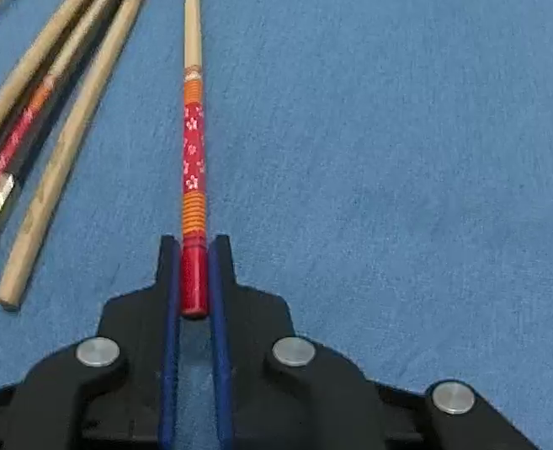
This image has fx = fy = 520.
nearest pick (the surface at (259, 352), the surface at (94, 200)) = the surface at (259, 352)
camera depth of the surface at (234, 298) = 9.7 centimetres
the surface at (272, 258) depth from viewpoint = 14.9 centimetres
depth separation the surface at (481, 322) to the surface at (128, 18) = 6.1 centimetres
dist the surface at (272, 258) to the surface at (94, 200) = 6.0 centimetres
the surface at (13, 72) range from camera = 19.0 centimetres
line length the surface at (13, 72) to the surface at (259, 352) = 17.2 centimetres
